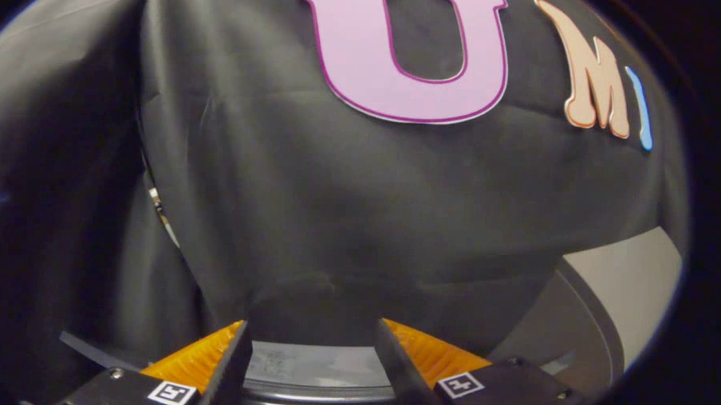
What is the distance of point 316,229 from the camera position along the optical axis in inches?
15.60

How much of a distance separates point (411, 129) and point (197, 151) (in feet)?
0.964

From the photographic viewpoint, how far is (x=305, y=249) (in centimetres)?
40.7

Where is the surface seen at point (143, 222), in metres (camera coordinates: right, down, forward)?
(-0.311, 0.027, 0.282)

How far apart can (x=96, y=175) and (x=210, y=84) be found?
208mm

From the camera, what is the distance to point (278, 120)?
0.334m

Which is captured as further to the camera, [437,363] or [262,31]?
[262,31]

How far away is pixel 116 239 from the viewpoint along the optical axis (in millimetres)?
232

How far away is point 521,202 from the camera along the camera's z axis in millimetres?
383

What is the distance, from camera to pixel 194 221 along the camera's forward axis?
324 mm

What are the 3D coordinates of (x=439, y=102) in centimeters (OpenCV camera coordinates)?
(11.1, -15.5, 32.1)

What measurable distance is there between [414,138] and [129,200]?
411 millimetres

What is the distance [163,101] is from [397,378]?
38.8 cm

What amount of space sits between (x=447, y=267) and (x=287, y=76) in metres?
0.429

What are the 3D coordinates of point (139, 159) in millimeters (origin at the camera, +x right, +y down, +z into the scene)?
(-304, -78, 266)

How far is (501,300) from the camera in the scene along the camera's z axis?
46.3 centimetres

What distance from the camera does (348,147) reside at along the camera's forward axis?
35.5cm

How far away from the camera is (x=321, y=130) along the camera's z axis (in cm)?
34.4

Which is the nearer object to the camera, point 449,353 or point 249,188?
point 449,353

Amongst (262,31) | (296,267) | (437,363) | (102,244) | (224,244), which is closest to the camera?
(437,363)

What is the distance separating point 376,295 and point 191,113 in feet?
1.478

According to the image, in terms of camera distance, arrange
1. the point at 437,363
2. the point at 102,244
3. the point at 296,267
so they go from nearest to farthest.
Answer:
the point at 437,363, the point at 102,244, the point at 296,267

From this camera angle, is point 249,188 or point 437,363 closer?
point 437,363
